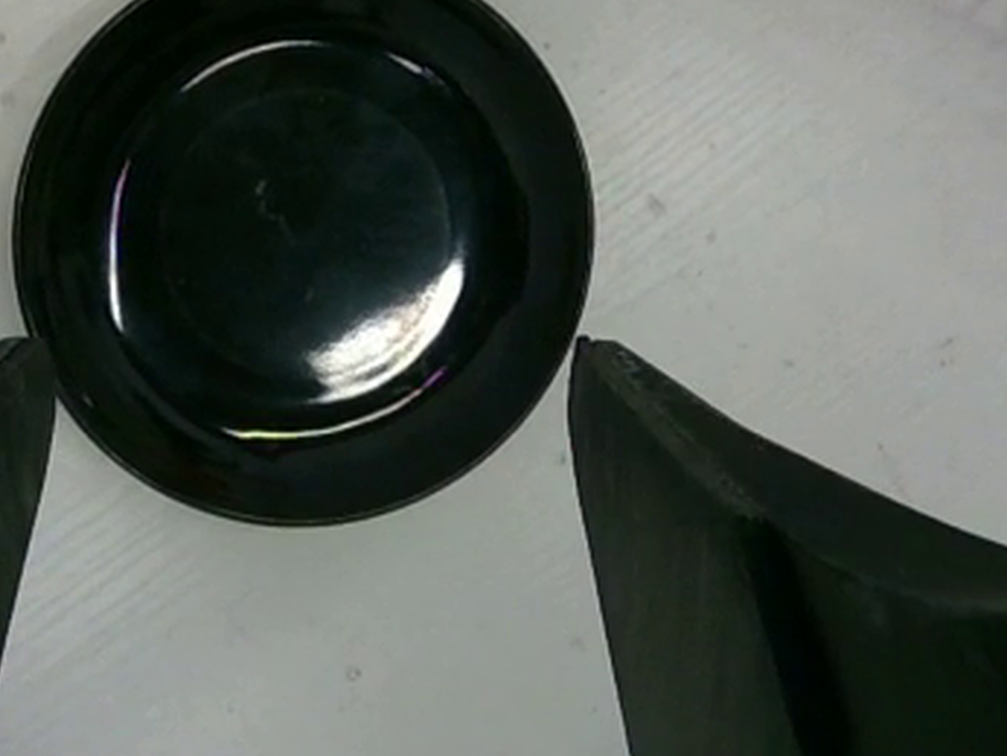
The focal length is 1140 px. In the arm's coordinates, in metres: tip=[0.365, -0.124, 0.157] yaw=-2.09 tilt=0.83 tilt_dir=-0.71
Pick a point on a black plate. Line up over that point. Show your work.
Black plate: at (301, 216)
Spot straight below the gripper: (216, 260)
Offset right in the image ≈ 0.023 m
Offset up in the image ≈ 0.011 m
Image right, in the arm's axes = (cos(yaw), sin(yaw)) = (cos(-2.09), sin(-2.09)) = (-0.496, -0.868)
Image up, in the arm's axes = (-sin(yaw), cos(yaw)) = (0.868, -0.496)
Move = offset right × image right + offset up × image up = 0.023 × (-0.496, -0.868) + 0.011 × (0.868, -0.496) = (-0.002, -0.025) m
New position = tip + move = (0.365, -0.124) + (-0.002, -0.025) = (0.363, -0.149) m
Length of the move = √((-0.002)² + (-0.025)²) = 0.025 m
Already lined up (within 0.02 m)? 0.025 ≥ 0.02, so no
